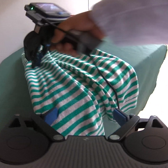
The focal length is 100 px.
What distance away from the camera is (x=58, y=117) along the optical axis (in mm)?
146

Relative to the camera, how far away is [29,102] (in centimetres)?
19.2

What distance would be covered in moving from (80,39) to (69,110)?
0.123 meters

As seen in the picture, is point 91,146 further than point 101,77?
No

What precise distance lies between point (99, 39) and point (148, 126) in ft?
0.517

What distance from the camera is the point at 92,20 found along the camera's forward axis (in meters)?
0.143

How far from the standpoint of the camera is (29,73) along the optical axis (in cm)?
24.7

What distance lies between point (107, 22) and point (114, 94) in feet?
0.426

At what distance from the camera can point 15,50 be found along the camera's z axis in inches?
25.15

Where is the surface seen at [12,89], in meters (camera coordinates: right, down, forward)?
(-0.227, 0.015, 0.245)

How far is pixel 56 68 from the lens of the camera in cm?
23.9

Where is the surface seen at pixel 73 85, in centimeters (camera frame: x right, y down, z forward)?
(-2.1, 0.4, 18.5)

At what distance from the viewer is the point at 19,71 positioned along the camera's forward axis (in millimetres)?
325

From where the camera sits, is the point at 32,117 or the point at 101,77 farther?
the point at 101,77

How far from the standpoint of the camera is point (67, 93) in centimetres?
17.6

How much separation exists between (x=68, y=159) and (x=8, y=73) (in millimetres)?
464

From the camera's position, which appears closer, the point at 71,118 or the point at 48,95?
the point at 71,118

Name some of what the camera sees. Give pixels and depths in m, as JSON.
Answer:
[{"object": "green-striped garment", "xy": [78, 84], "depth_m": 0.186}]
